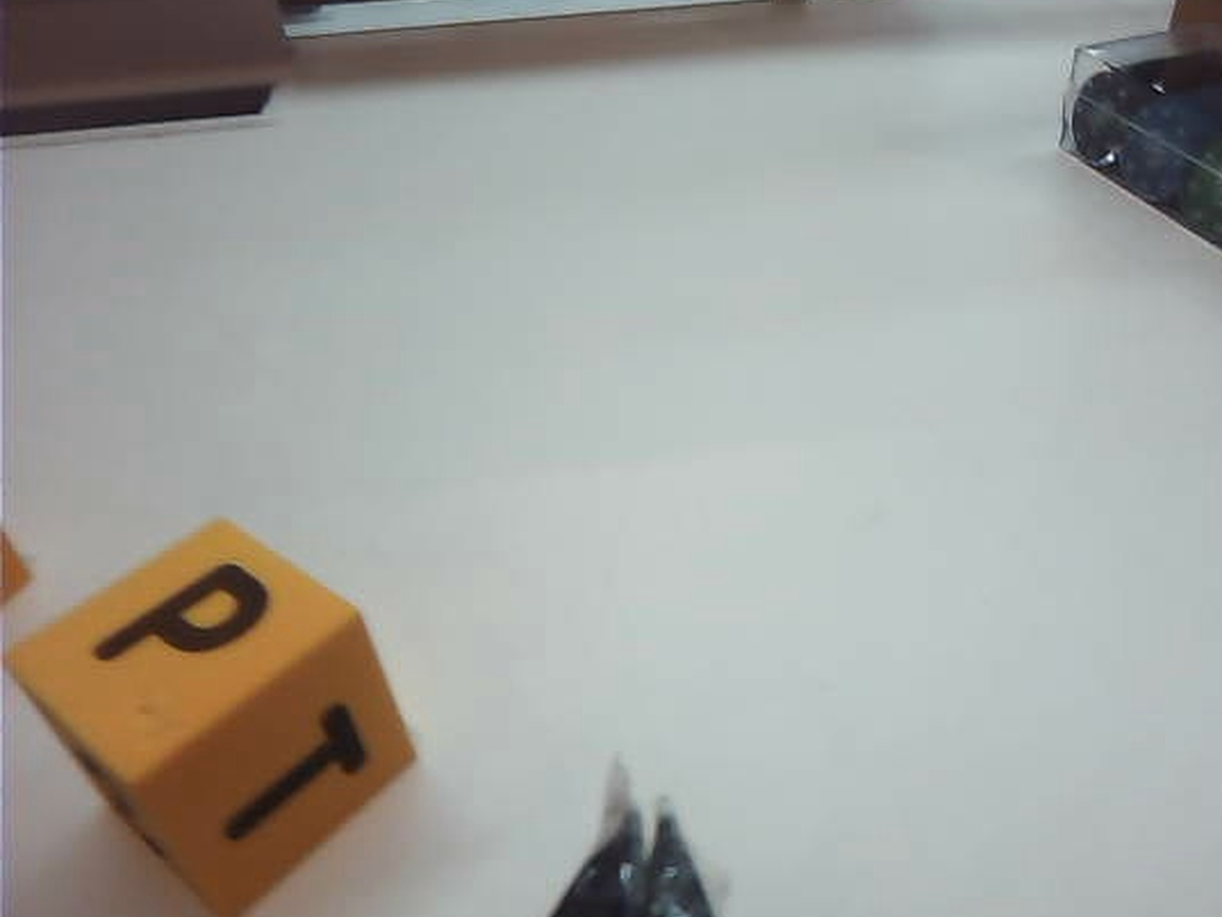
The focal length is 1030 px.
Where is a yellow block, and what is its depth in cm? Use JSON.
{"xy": [215, 690], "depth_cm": 19.8}
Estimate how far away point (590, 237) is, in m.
0.450
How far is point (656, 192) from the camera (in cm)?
48.4
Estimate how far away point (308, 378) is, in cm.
37.1
